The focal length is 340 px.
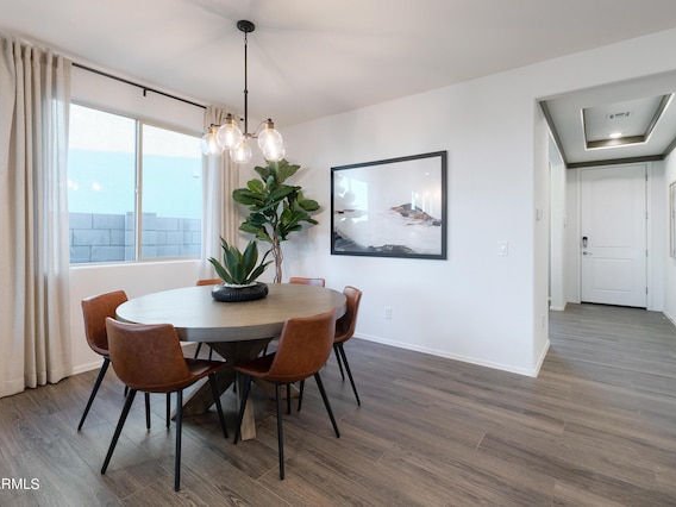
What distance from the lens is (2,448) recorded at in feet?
6.11

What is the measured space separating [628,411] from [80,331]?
14.0 ft

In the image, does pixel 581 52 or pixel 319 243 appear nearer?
pixel 581 52

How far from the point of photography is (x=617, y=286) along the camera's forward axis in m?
5.84

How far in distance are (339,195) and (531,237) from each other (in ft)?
6.83

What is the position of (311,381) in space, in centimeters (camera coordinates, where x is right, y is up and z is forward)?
(-22, -105, 281)

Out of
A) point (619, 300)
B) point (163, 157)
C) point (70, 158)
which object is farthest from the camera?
point (619, 300)

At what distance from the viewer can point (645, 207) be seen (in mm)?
5596

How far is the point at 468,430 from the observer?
2.07 metres

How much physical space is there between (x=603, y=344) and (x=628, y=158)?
366 centimetres

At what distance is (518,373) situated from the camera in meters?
2.95

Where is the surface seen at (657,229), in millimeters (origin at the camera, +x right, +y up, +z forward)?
(5083, 388, 5488)

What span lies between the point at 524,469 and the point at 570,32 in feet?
9.28

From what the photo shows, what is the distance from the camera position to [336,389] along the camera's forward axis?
2601 millimetres

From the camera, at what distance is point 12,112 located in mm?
2482

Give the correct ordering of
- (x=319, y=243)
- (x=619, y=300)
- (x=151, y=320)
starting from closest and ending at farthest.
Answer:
(x=151, y=320), (x=319, y=243), (x=619, y=300)

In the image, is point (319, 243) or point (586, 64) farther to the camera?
point (319, 243)

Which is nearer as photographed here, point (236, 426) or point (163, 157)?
point (236, 426)

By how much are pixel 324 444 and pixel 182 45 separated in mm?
3016

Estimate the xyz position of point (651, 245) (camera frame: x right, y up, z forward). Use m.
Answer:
(5.04, 0.12, 5.55)

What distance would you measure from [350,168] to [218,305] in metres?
2.44

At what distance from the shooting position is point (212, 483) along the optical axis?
5.27 feet

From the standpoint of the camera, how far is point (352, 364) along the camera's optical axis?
123 inches
